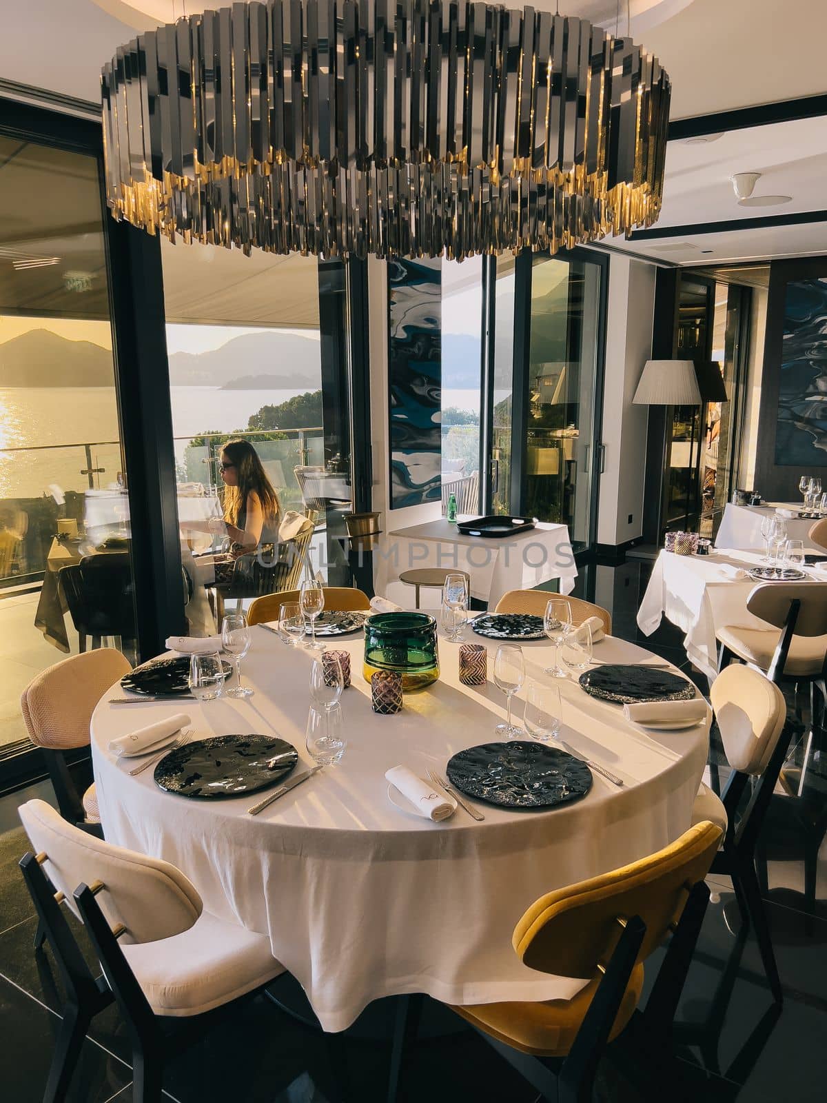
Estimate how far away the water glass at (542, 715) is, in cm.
186.1
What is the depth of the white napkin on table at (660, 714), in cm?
201.4
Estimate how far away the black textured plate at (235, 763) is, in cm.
180.3
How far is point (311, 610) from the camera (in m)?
2.56
